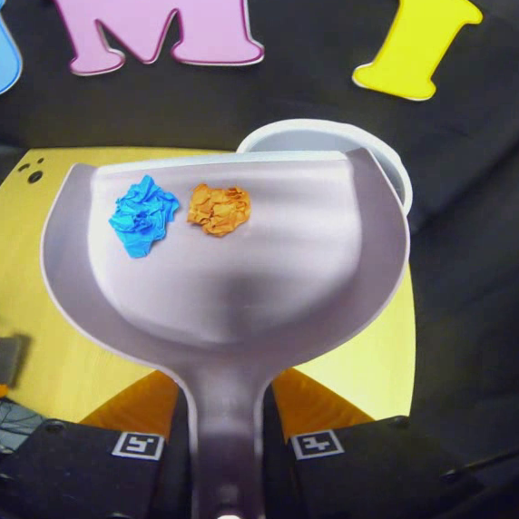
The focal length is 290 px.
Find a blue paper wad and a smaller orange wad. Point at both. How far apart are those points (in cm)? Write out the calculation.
Blue paper wad: pixel (143, 213), depth: about 18.1 cm
Smaller orange wad: pixel (220, 209), depth: about 18.0 cm
Gap across the image: about 4.9 cm
Depth gap = 18.1 - 18.0 = 0.1 cm
Distance = sqrt(gap across the image^2 + depth gap^2) = sqrt(4.9^2 + 0.1^2) = 4.9 cm
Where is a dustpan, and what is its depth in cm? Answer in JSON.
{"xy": [222, 264], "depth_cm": 17.3}
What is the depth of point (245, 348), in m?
0.140
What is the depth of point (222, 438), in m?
0.080
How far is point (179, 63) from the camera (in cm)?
25.4
